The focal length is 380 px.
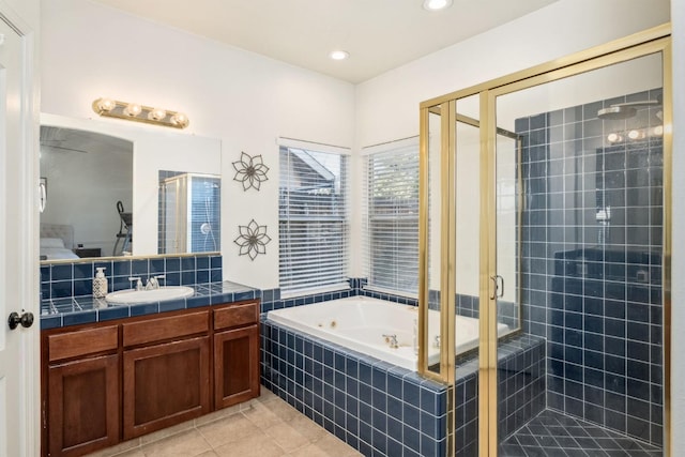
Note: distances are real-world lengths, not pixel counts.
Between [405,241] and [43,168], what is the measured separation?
2.79 m

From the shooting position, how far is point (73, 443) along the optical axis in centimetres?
213

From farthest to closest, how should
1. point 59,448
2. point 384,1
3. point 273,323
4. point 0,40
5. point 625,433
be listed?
point 273,323 → point 384,1 → point 59,448 → point 625,433 → point 0,40

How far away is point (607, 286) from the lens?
1.83 m

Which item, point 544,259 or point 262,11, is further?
point 262,11

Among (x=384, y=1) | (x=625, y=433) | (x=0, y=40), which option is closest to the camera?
(x=0, y=40)

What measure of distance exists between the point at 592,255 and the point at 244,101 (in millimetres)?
2813

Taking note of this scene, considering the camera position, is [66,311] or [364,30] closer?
[66,311]

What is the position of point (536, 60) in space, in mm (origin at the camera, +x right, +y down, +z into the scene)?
(1348, -1166, 2650)

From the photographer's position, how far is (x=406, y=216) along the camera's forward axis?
3.58 m

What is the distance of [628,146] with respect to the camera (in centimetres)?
167

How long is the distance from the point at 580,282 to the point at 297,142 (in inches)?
102

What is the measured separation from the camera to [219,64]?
3.16 meters

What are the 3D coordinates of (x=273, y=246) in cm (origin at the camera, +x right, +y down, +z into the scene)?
(-63, 17, 349)

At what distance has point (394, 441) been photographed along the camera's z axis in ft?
6.85

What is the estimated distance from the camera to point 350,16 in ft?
8.94

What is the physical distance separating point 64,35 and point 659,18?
11.8 ft

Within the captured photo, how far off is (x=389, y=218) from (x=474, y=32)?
172 centimetres

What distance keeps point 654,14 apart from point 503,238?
1.57 m

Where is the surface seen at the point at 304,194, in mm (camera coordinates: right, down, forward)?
(-372, -336, 3742)

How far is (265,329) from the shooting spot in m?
3.09

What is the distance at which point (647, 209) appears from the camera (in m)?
1.57

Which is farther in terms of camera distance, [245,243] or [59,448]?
[245,243]
